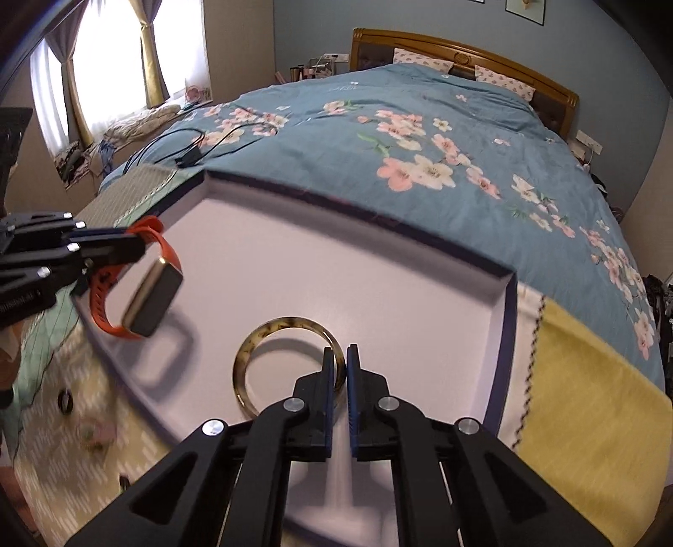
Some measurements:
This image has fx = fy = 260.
1. Does the surface at (547, 327) or the surface at (219, 139) sit farther from the camera?
The surface at (219, 139)
2. For this image, determine the depth of the surface at (364, 143).
41.0 cm
3. The surface at (330, 72) closer than the surface at (436, 405)?
Nope
4. how much deeper in the frame is the surface at (255, 225) than the surface at (369, 429)
13.8 cm
5. The surface at (547, 327) is how far from the surface at (255, 225)?
25.5 cm
6. how far is it the surface at (219, 139) to the surface at (364, 143)
46.3 cm
